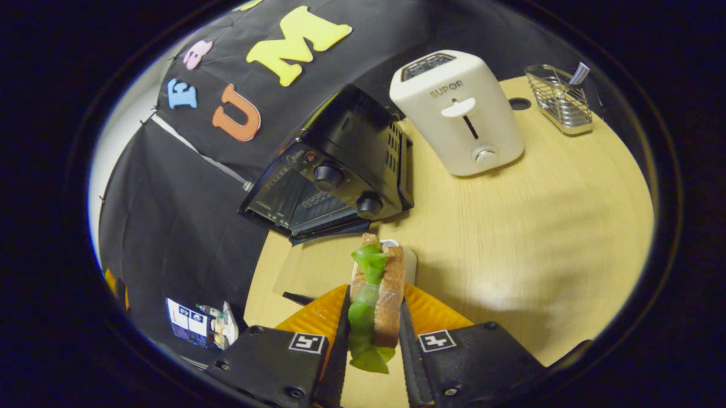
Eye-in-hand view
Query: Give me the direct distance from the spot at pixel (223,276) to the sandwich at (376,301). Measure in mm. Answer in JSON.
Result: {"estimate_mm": 1352}
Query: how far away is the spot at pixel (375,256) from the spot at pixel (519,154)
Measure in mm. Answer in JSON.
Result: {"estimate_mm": 223}
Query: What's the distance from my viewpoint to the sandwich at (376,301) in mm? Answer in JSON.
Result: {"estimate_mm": 96}
